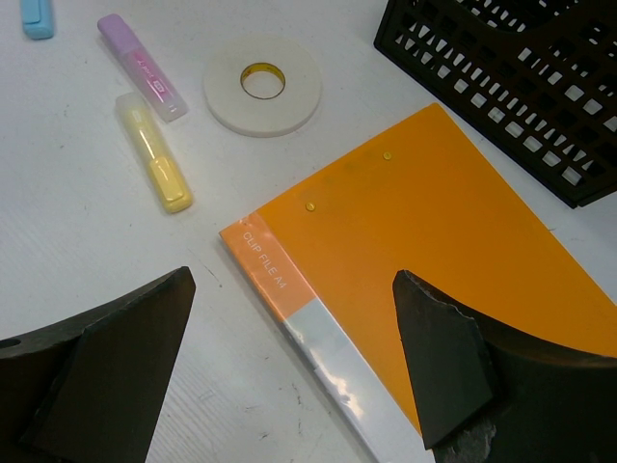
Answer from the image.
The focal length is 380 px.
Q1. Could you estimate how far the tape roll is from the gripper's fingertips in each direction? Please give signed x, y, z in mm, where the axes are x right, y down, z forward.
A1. [-43, -126, 191]

